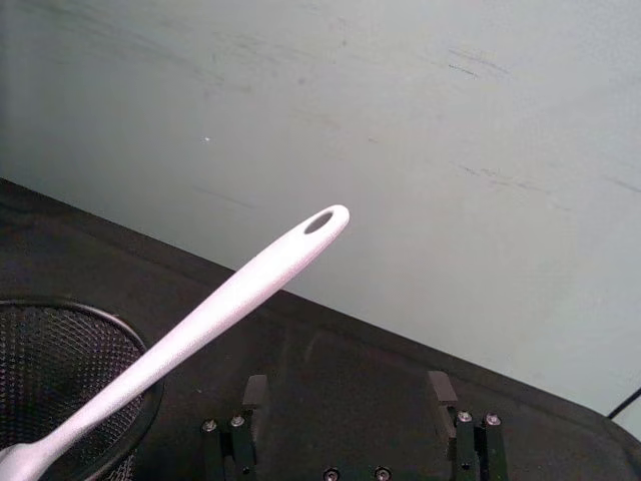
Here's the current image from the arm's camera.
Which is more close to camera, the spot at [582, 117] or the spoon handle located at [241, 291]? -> spoon handle located at [241, 291]
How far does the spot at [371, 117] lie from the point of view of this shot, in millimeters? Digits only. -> 620
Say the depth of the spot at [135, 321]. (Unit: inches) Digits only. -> 11.9
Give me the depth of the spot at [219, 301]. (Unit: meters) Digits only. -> 0.136
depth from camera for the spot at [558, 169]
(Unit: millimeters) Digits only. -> 600
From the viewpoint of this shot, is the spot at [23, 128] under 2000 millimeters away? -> yep
